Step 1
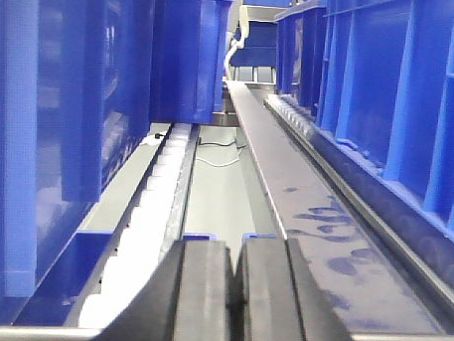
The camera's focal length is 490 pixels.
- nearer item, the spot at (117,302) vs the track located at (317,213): The spot at (117,302).
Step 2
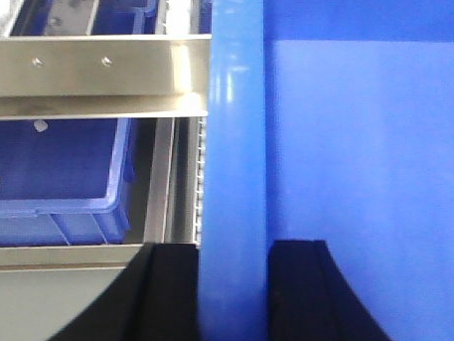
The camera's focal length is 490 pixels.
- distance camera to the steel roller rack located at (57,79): 40.1cm.
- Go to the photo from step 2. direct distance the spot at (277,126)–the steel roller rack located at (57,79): 19.8cm.
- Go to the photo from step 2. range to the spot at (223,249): 10.0cm.
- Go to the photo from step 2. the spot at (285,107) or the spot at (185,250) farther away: The spot at (285,107).
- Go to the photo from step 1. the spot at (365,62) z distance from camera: 41.1cm.
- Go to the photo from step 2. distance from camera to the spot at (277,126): 31.6cm.
